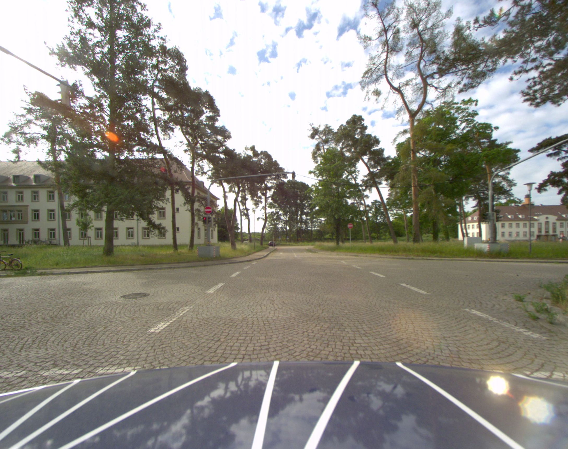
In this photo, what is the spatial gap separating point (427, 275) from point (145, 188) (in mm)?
17450

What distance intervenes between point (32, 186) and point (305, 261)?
54.6 metres

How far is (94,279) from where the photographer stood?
10348 millimetres

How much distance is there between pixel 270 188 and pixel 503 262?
20760 millimetres

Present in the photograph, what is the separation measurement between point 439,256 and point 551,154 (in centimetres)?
2067

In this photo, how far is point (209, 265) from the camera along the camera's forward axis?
619 inches

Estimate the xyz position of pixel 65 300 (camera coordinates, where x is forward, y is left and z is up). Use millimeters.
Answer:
(6662, 6435, -2247)

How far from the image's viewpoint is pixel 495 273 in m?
10.9

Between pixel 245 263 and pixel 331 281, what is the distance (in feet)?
31.8

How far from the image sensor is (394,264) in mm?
14979

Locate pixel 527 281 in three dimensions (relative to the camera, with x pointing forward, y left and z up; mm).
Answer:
(8965, -9005, -2143)

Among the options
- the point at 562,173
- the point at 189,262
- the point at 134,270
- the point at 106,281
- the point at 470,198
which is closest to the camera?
the point at 106,281

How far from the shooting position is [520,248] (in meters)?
19.1

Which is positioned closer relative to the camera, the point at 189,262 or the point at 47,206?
the point at 189,262

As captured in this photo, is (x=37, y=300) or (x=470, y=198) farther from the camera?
(x=470, y=198)

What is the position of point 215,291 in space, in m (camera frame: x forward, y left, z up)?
(7.57, 2.25, -2.19)

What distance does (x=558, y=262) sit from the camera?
15.7 metres

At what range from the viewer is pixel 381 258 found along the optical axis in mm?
20624

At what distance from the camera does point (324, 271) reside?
11.9 m

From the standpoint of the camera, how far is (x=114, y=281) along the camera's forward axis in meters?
9.66

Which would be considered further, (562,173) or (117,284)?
(562,173)

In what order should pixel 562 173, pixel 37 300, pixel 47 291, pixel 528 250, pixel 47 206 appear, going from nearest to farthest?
1. pixel 37 300
2. pixel 47 291
3. pixel 528 250
4. pixel 562 173
5. pixel 47 206

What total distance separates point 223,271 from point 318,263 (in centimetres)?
645
